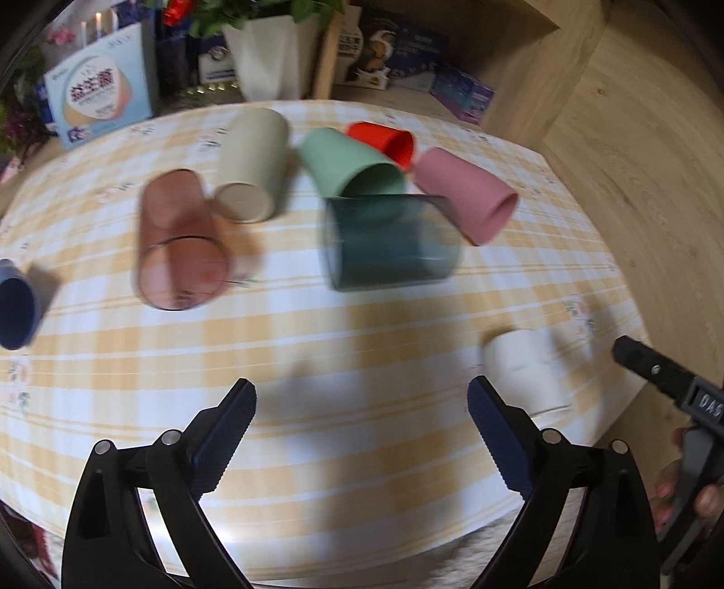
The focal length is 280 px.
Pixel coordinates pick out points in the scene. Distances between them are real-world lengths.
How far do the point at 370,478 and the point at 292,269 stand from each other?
0.533 feet

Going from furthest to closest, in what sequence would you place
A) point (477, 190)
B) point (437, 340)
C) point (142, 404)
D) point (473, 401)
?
point (477, 190) > point (437, 340) > point (142, 404) > point (473, 401)

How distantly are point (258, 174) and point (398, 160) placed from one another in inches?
6.80

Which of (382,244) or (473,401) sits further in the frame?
(382,244)

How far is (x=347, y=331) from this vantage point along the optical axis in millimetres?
198

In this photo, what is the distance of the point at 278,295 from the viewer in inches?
7.92

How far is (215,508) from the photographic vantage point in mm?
119

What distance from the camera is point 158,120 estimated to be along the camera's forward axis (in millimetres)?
308

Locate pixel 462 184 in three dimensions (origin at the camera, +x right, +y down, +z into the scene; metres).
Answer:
(0.099, -0.113, 0.240)

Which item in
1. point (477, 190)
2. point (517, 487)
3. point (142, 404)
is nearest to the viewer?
point (517, 487)

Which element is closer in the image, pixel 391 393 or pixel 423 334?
pixel 391 393

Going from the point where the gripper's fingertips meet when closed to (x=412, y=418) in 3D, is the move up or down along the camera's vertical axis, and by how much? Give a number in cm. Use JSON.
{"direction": "down", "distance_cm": 4.5}

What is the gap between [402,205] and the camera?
0.182 meters

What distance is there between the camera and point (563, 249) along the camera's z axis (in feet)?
1.080

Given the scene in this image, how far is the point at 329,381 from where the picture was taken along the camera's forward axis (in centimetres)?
17.8

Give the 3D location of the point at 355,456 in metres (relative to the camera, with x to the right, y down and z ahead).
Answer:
(-0.003, 0.097, 0.157)

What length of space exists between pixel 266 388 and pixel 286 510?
8.1cm

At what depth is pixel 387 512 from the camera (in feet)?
0.461

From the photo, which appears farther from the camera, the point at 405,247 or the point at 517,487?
the point at 405,247

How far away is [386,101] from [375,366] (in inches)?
23.43

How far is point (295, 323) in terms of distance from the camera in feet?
0.634

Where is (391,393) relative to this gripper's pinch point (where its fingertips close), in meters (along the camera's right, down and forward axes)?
(0.021, 0.028, 0.052)

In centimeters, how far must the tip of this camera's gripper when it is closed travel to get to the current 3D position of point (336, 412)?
5.5

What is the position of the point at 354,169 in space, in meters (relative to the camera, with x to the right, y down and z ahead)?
(-0.004, -0.097, 0.188)

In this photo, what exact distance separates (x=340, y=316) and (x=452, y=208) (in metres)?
0.115

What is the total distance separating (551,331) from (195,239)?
323 millimetres

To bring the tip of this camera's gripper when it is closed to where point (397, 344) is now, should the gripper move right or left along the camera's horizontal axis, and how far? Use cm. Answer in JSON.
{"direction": "right", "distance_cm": 2.8}
